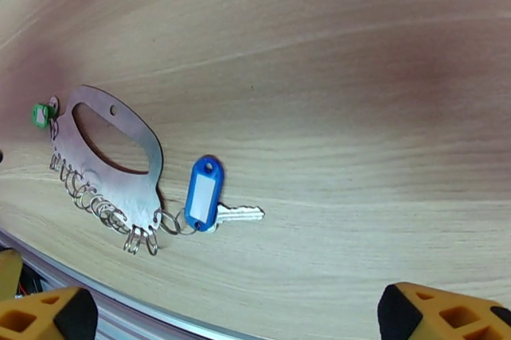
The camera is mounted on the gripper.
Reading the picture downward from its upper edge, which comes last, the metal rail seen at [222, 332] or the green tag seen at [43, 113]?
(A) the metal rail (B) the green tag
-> (A) the metal rail
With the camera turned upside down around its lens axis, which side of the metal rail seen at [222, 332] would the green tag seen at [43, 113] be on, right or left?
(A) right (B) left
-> (A) right
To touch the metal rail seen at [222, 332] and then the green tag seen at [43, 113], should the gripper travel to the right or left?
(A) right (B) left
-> (B) left
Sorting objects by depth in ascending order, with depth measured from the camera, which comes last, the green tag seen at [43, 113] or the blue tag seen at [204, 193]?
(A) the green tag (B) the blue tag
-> (A) the green tag
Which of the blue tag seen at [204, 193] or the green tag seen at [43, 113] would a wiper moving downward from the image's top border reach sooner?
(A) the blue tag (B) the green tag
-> (B) the green tag
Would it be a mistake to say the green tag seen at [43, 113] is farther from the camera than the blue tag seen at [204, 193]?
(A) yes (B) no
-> (B) no
